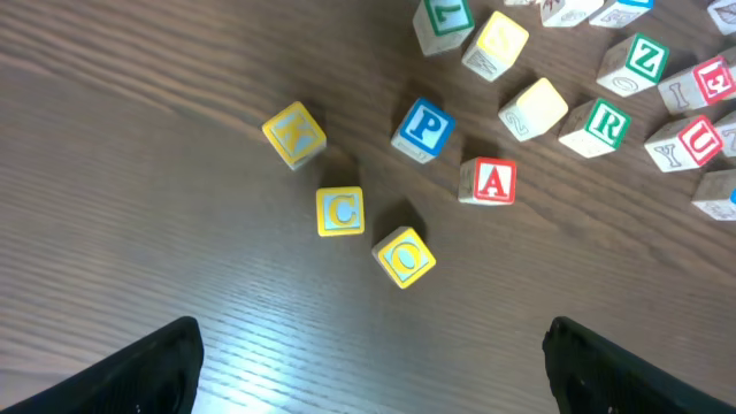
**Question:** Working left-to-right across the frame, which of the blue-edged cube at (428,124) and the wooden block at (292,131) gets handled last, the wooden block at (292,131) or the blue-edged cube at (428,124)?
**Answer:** the blue-edged cube

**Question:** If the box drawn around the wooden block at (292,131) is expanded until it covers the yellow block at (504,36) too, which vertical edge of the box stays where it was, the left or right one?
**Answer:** left

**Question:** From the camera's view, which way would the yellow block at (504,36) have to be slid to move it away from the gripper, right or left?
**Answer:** right

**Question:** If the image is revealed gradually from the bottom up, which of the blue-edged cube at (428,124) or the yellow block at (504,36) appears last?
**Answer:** the yellow block

